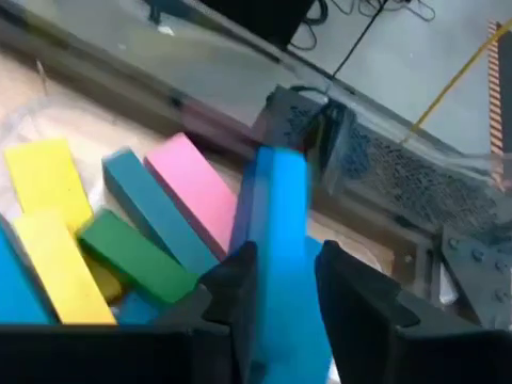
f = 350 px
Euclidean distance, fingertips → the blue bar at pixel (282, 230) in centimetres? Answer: 1.6 cm.
